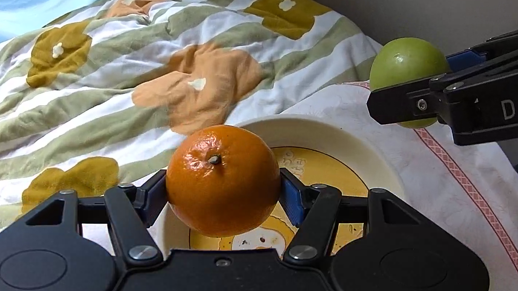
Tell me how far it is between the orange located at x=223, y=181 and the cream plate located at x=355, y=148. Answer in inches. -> 6.2 in
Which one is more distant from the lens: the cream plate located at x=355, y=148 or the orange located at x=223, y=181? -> The cream plate
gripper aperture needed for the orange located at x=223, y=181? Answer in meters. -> 0.055 m
